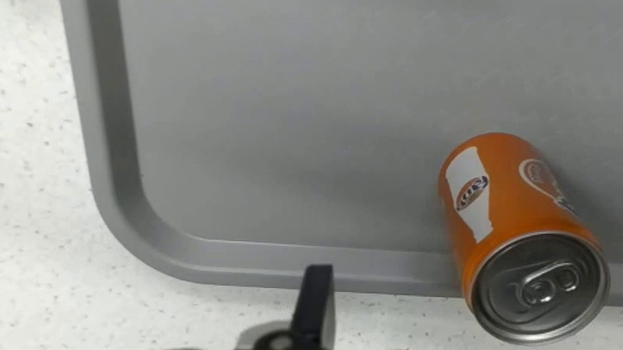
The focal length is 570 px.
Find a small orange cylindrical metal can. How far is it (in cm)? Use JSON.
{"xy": [528, 253], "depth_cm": 21.8}
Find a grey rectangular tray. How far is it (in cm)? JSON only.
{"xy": [293, 70], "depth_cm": 28.1}
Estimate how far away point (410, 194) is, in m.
0.314
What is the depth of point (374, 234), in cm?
32.6
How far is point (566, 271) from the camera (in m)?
0.222
